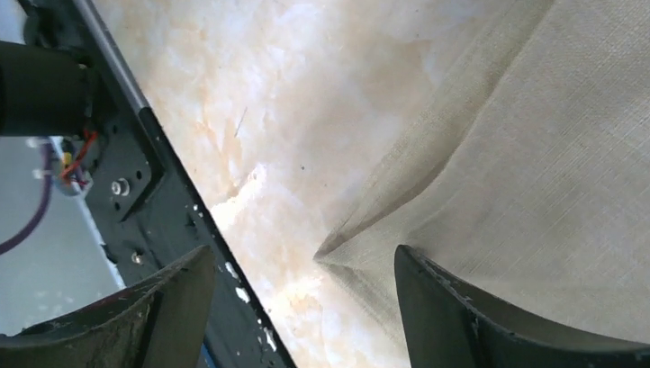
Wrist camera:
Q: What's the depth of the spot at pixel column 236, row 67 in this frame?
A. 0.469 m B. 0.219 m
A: B
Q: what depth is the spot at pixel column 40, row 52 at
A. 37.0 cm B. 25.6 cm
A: B
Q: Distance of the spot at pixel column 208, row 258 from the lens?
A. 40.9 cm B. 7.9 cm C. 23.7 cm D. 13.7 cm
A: D
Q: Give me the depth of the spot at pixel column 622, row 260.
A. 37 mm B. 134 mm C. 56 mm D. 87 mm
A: B
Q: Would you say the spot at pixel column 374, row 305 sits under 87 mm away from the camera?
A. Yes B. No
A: B
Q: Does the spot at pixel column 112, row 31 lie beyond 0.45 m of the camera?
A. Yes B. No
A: B
